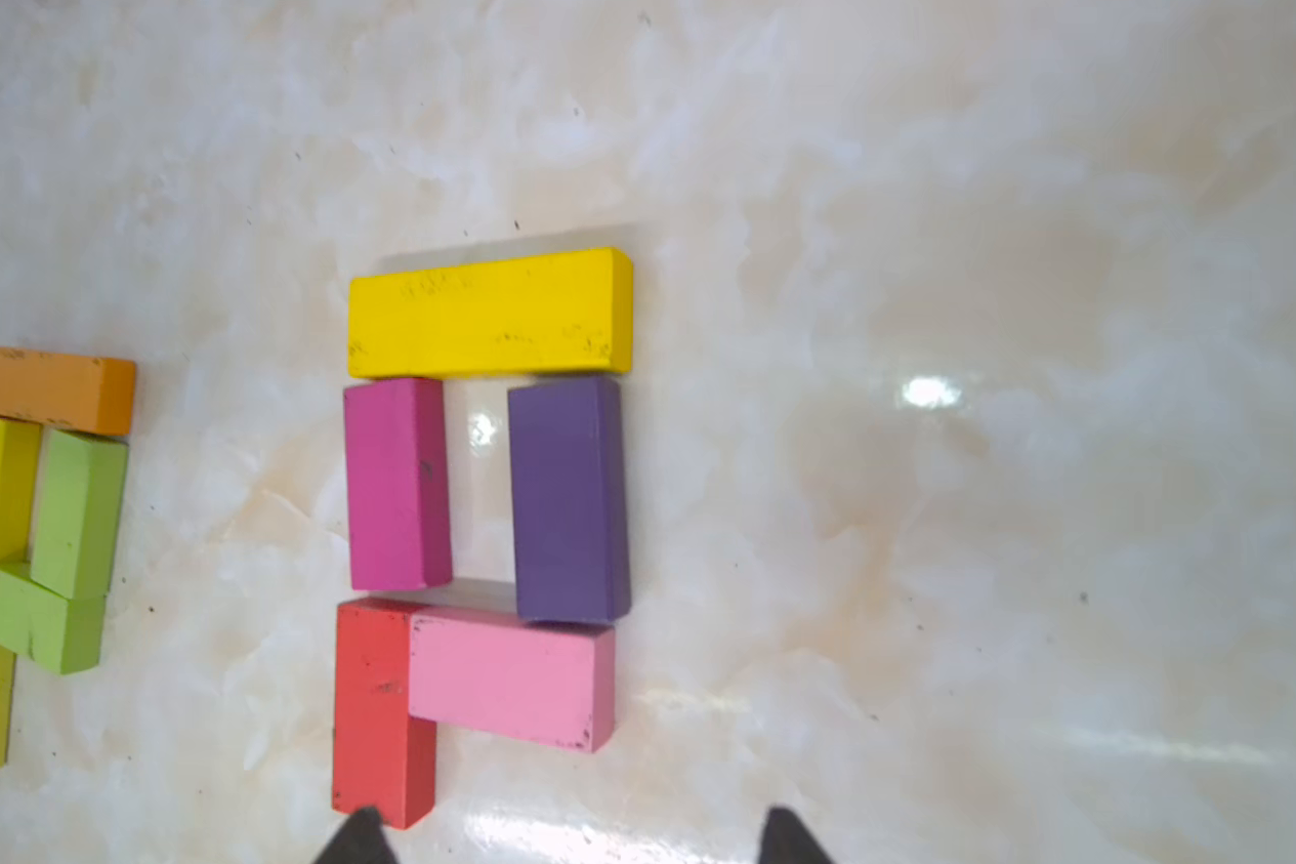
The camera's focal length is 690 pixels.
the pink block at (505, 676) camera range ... 19.3 centimeters
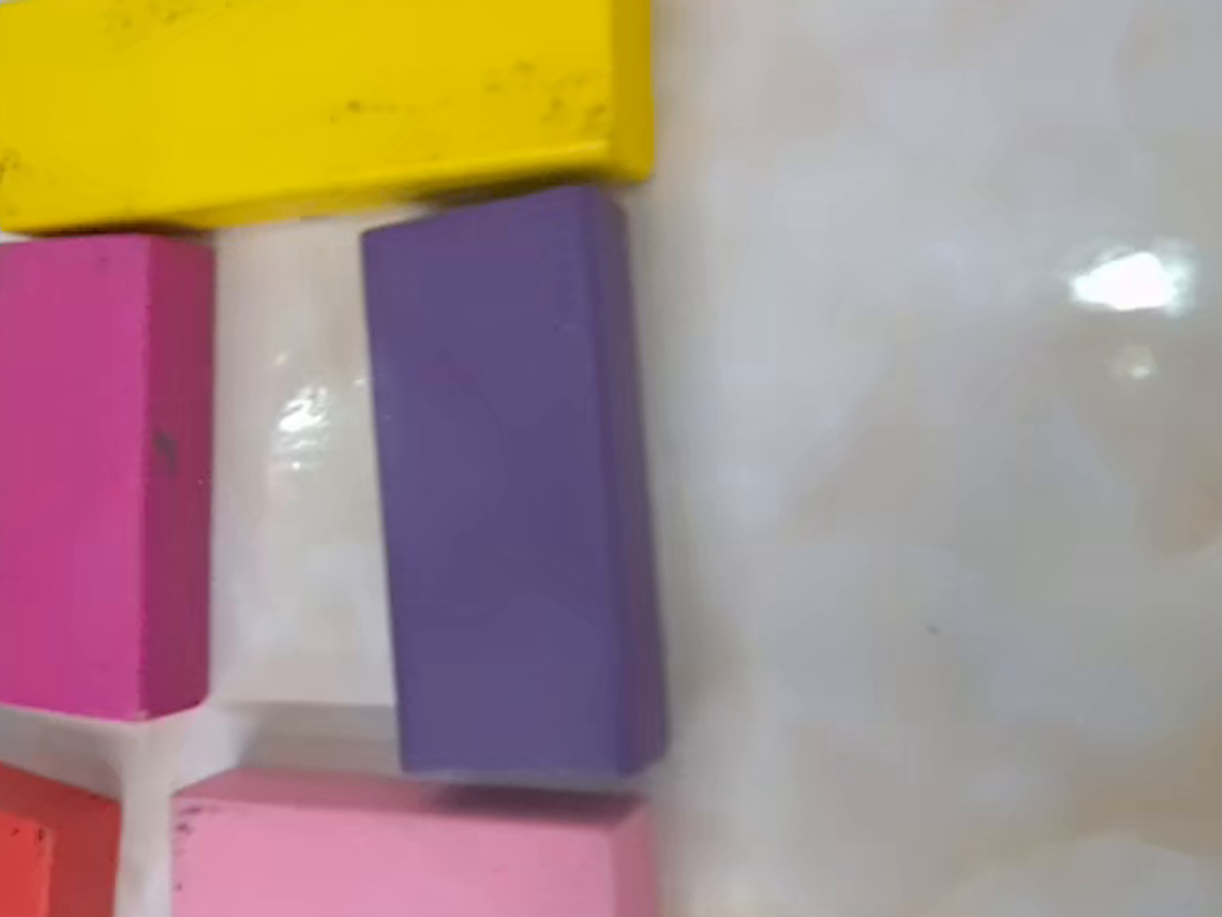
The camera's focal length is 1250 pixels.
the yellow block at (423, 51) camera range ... 14.7 centimeters
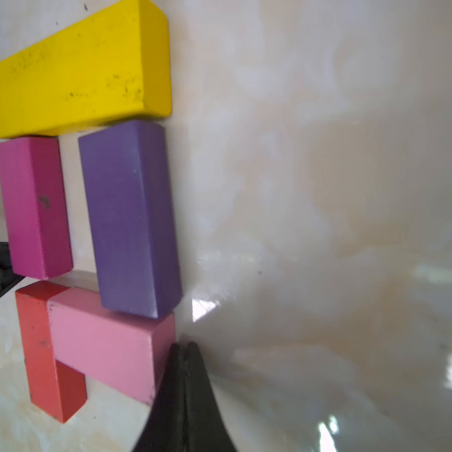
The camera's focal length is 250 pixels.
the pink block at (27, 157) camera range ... 11.1 centimeters
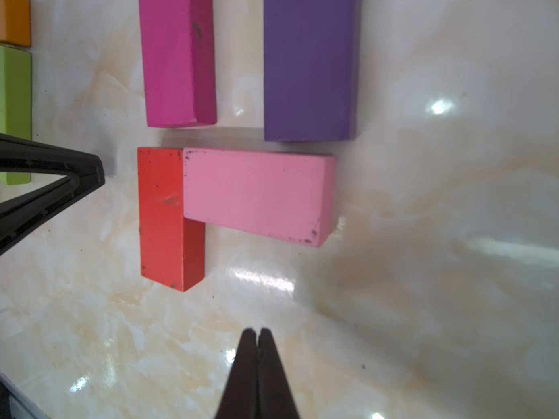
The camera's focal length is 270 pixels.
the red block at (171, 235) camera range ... 12.4 centimeters
